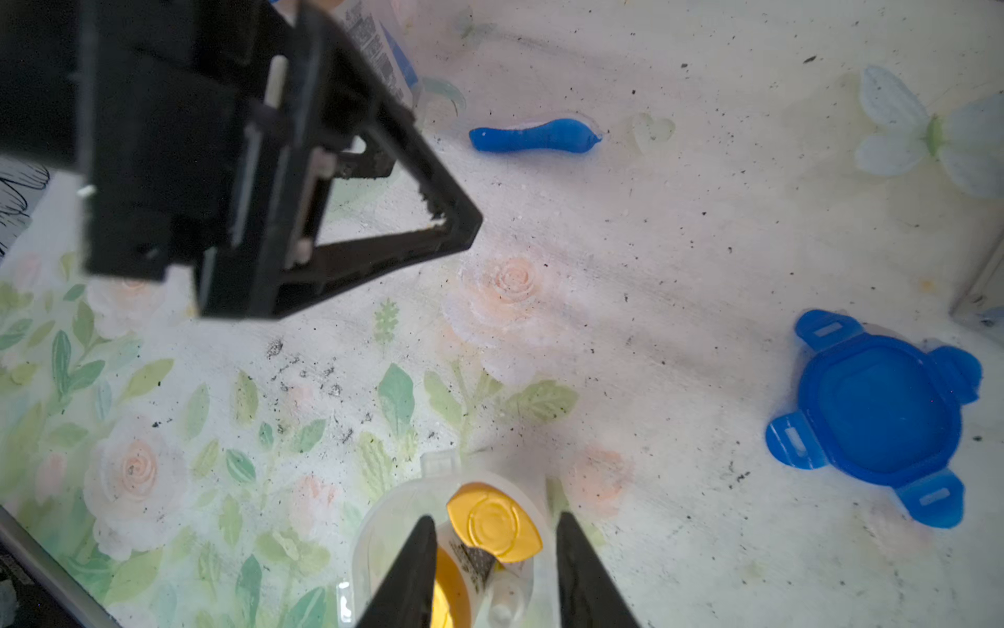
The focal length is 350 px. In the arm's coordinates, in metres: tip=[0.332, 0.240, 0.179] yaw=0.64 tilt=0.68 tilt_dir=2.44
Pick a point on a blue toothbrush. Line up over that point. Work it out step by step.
Blue toothbrush: at (535, 136)
Going straight down, the gripper lands at: (515, 490)
Offset right in the image: about 0.005 m
Offset up in the image: about 0.232 m
Image right, in the arm's axes = (cos(yaw), sin(yaw)) = (cos(0.64), sin(0.64)) = (0.802, 0.597)
Image up, in the arm's axes = (-sin(yaw), cos(yaw)) = (-0.597, 0.802)
Move = offset right * image right + offset up * image up = 0.005 * (0.802, 0.597) + 0.232 * (-0.597, 0.802) = (-0.134, 0.189) m
New position = tip + move = (0.332, 0.240) + (-0.134, 0.189) = (0.198, 0.429) m
Length of the move = sqrt((-0.134)^2 + 0.189^2) = 0.232 m
Lined up to begin with (within 0.02 m)? 0.232 >= 0.02, so no
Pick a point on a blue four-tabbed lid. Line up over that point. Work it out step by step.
Blue four-tabbed lid: at (879, 413)
Going straight down, the gripper lands at: (515, 490)
Offset right in the image: about 0.215 m
Offset up in the image: about 0.027 m
Image right, in the arm's axes = (cos(yaw), sin(yaw)) = (cos(0.64), sin(0.64)) = (0.802, 0.597)
Image up, in the arm's axes = (-sin(yaw), cos(yaw)) = (-0.597, 0.802)
Move = offset right * image right + offset up * image up = 0.215 * (0.802, 0.597) + 0.027 * (-0.597, 0.802) = (0.156, 0.150) m
New position = tip + move = (0.332, 0.240) + (0.156, 0.150) = (0.488, 0.390) m
Length of the move = sqrt(0.156^2 + 0.150^2) = 0.216 m
Lined up to begin with (within 0.02 m)? 0.216 >= 0.02, so no
